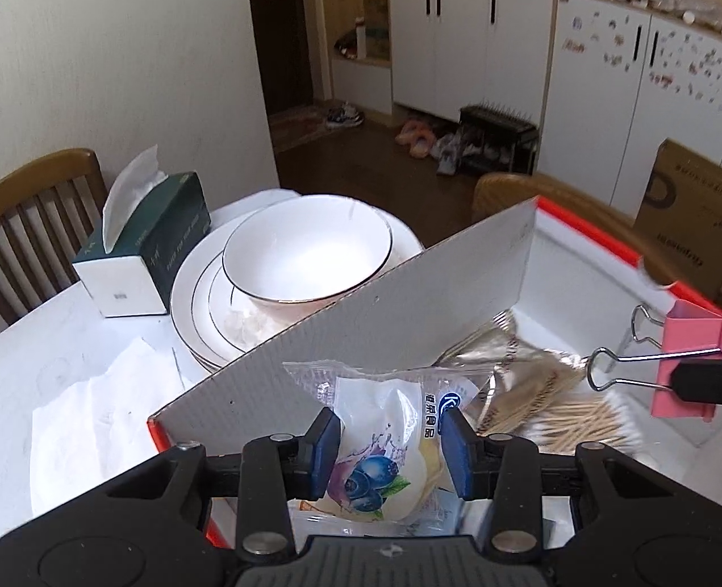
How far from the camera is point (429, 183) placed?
200.6 cm

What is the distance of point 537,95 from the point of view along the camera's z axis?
1.625m

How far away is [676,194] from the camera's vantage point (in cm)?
119.4

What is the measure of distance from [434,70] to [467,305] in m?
2.110

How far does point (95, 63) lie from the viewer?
751mm

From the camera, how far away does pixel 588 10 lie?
1.221 meters

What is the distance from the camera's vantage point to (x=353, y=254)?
0.307m

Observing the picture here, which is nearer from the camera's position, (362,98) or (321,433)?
(321,433)

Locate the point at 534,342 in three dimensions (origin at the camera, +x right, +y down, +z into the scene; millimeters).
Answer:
(138, 38, 318)

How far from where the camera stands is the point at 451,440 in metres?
0.126

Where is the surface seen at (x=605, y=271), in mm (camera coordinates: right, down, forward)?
(162, -17, 251)

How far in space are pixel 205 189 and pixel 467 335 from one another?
41.08 inches

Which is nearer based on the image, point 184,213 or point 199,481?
point 199,481

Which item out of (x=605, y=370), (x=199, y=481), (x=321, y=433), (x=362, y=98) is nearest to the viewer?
(x=199, y=481)

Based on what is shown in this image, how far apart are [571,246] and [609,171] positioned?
163.4 cm

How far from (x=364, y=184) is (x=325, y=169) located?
28.7cm

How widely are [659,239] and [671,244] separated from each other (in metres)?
0.054

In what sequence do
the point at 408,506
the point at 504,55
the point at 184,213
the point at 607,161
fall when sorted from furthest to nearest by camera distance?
the point at 504,55
the point at 607,161
the point at 184,213
the point at 408,506

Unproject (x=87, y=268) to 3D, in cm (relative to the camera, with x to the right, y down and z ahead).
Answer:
(-25.1, -2.6, 33.2)

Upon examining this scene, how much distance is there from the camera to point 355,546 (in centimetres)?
5.7

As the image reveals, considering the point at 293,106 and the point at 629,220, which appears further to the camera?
the point at 293,106

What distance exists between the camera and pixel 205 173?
3.676 ft

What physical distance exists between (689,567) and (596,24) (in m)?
1.837
